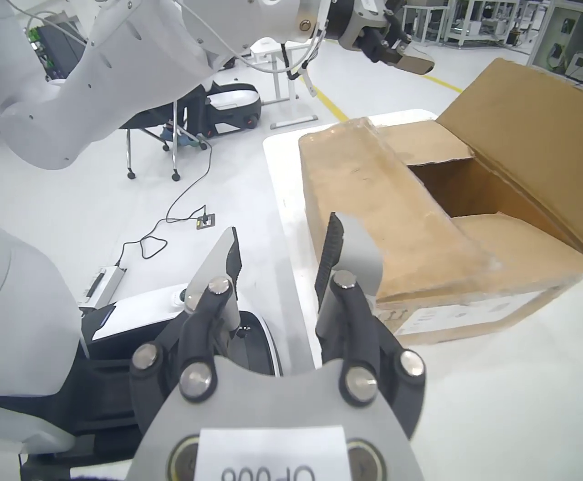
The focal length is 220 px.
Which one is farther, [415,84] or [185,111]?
[415,84]

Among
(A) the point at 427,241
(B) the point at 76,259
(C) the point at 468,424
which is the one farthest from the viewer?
(B) the point at 76,259

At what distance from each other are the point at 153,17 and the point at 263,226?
113.0 centimetres

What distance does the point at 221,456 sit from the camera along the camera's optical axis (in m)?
0.044

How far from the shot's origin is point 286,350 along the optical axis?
33.61 inches

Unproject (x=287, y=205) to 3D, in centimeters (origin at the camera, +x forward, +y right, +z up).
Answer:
(50.8, 0.9, 6.4)

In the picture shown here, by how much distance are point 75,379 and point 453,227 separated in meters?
0.752

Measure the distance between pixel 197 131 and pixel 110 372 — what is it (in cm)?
192.9

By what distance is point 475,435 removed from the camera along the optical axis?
0.218 metres

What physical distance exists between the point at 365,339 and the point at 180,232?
1459 millimetres

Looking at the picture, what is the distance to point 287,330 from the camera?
0.907 metres

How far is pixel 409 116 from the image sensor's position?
71.3 centimetres

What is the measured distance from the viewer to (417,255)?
0.187m

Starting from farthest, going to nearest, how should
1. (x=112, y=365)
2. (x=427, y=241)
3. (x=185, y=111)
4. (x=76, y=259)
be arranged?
(x=185, y=111)
(x=76, y=259)
(x=112, y=365)
(x=427, y=241)

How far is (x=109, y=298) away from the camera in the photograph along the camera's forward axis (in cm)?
110.2

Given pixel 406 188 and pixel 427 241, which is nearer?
pixel 427 241

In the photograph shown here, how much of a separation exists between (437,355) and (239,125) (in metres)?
2.260

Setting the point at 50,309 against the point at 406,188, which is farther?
the point at 50,309

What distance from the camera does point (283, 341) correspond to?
0.878 m

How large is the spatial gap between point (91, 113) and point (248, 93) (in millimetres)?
2049

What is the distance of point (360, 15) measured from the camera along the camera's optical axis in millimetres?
206

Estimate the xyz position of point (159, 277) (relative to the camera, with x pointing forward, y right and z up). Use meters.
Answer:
(1.163, -0.660, -0.239)

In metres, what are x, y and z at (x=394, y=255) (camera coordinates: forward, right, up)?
(0.193, 0.100, -0.020)
